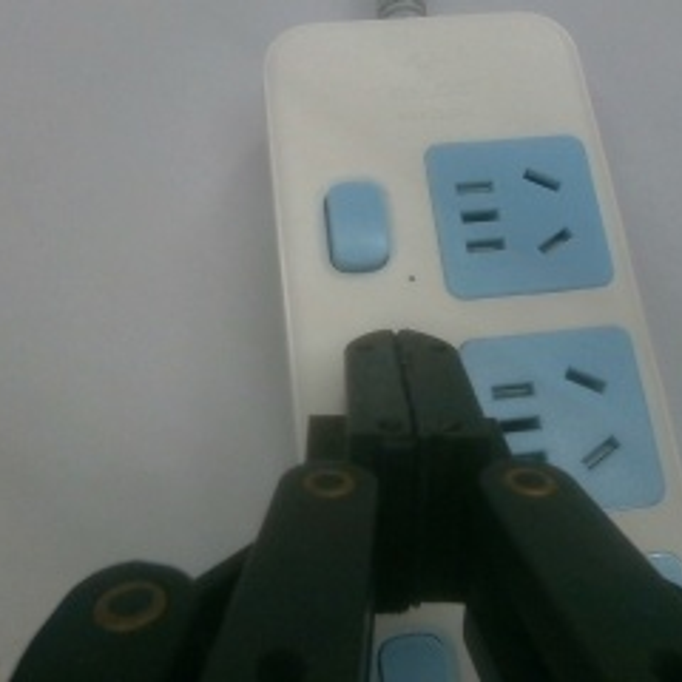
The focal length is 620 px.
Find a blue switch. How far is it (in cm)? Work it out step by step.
Position in the image: (356, 223)
Edges: (328, 227), (390, 227)
Size in the image = 390 − 328 = 62 px
Real size ≈ 1.2 cm
Distance = focal length × real size / size in the image = 620 × 1.2 / 62 = 12.0 cm
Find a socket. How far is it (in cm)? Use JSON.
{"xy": [569, 413], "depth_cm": 11.5}
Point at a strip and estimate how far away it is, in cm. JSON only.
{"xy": [421, 115], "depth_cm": 13.2}
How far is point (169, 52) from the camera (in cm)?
16.4
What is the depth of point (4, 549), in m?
0.132
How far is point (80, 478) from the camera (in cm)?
13.7
